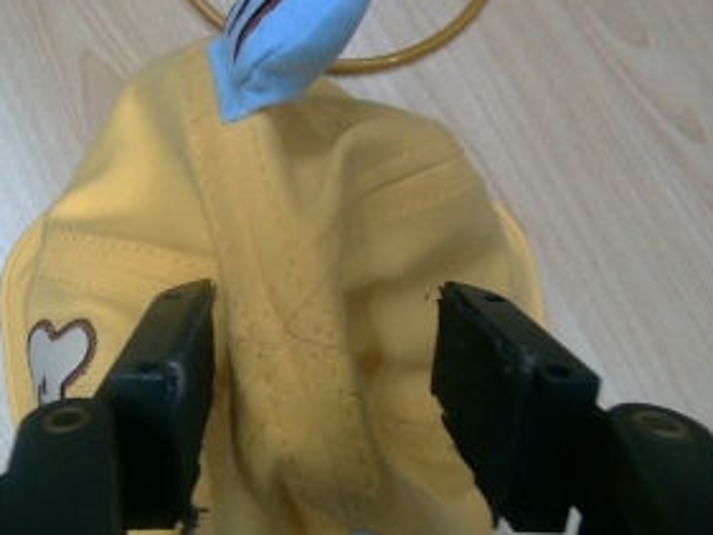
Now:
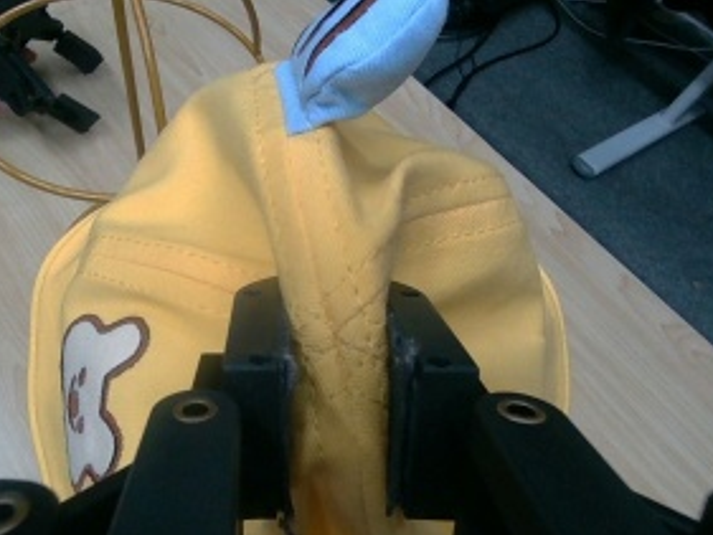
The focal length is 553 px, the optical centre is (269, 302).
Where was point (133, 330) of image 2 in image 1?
moved
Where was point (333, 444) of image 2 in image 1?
moved
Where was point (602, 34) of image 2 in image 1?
out of view
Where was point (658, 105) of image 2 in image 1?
out of view
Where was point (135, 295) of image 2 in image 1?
moved
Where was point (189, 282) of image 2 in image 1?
moved
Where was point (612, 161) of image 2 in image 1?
out of view
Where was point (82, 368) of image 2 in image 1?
moved
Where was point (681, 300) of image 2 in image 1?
out of view
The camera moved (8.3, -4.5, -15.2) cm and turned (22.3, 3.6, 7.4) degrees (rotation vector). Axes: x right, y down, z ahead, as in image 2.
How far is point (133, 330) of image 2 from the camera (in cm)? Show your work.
Match in image 1: it moved, so can't triangulate
Estimated depth ≈ 12.3 cm
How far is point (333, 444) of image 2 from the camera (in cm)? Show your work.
Match in image 1: it moved, so can't triangulate
Estimated depth ≈ 9.1 cm
